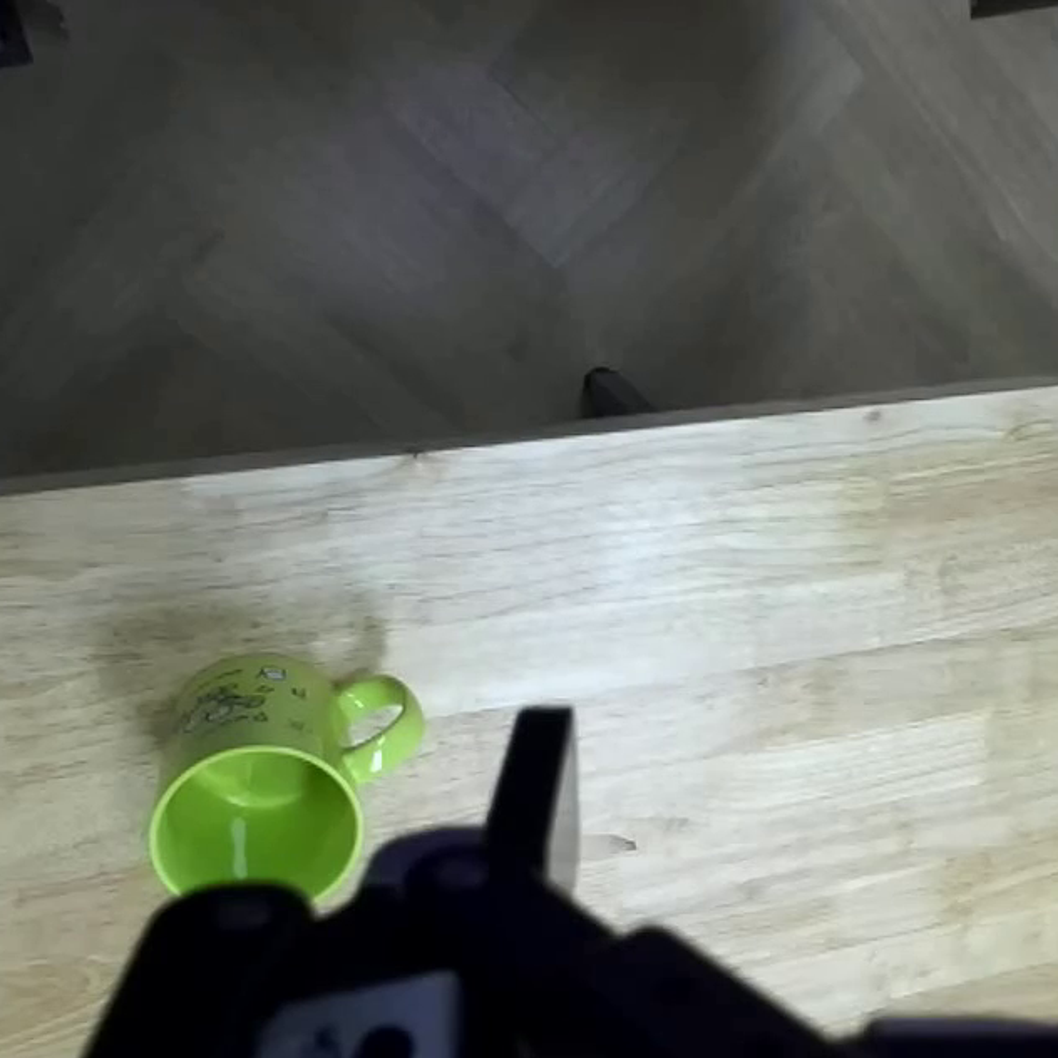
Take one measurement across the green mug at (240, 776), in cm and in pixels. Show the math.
Real span ≈ 9.1 cm
Edge pixels: (162, 761), (359, 800)
Span in pixels = √((359 - 162)² + (800 - 761)²) = 201 px
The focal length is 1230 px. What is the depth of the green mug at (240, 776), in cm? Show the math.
Depth = focal length × real span / span in pixels = 1230 × 9.1 / 201 = 55.7 cm
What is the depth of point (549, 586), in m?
0.614
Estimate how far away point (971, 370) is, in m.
1.402
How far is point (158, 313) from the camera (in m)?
1.145
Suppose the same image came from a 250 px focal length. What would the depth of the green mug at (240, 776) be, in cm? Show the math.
Depth = focal length × real span / span in pixels = 250 × 9.1 / 201 = 11.3 cm
